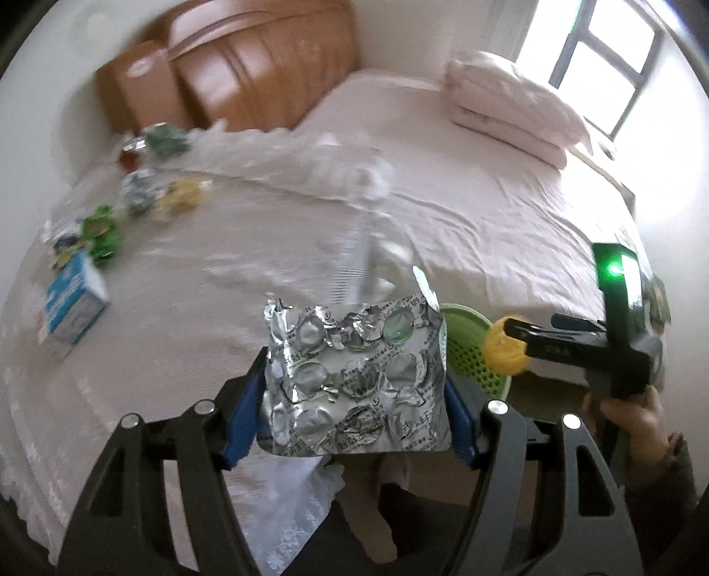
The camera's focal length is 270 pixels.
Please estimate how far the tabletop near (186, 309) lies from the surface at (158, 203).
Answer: approximately 127 mm
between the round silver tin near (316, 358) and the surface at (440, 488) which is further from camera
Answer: I'd need a view that shows the round silver tin, and this one doesn't.
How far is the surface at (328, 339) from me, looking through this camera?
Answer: approximately 120 mm
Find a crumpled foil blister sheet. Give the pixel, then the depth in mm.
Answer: (357, 377), 110 mm
